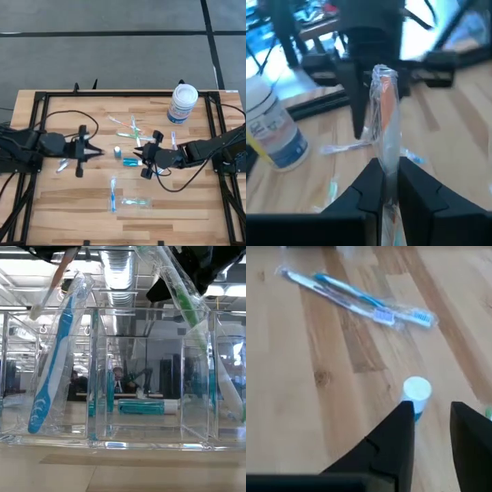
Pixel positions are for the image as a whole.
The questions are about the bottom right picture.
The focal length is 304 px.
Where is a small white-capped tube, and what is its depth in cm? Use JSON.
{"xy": [416, 391], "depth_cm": 23.2}
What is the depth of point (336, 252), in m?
0.49
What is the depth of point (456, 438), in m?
0.10
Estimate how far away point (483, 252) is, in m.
0.58
